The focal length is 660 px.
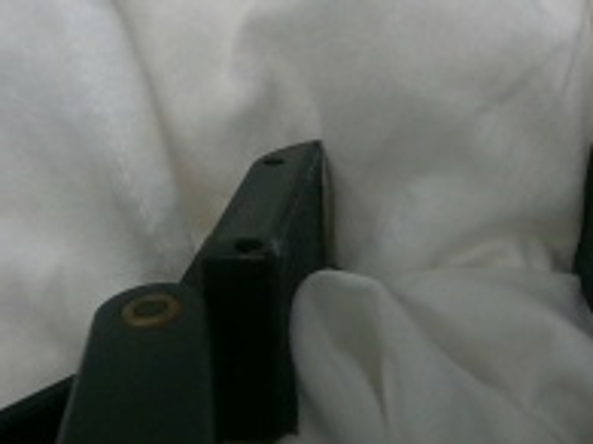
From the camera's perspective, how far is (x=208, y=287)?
0.077 metres

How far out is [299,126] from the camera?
5.14 inches

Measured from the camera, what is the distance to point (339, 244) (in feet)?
0.416

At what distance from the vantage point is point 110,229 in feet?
0.411

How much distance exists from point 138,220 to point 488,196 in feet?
0.208

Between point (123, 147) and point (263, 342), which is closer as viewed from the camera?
point (263, 342)

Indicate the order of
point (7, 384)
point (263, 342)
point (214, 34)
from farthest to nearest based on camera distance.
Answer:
1. point (214, 34)
2. point (7, 384)
3. point (263, 342)

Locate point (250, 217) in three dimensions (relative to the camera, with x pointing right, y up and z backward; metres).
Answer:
(-0.005, 0.001, -0.085)

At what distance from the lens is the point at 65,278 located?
0.392 feet

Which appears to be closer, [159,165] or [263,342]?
[263,342]

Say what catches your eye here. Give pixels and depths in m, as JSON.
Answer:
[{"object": "cloth", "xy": [460, 111], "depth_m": 0.112}]

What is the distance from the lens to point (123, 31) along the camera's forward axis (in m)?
0.140

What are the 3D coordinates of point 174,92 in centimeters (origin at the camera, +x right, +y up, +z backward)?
(-2.4, 2.7, -13.8)

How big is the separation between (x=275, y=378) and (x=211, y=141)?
66mm

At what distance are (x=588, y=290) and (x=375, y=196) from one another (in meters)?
0.042

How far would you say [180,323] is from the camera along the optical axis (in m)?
0.071

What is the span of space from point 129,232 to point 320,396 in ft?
0.182

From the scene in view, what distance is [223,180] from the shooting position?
0.132 metres
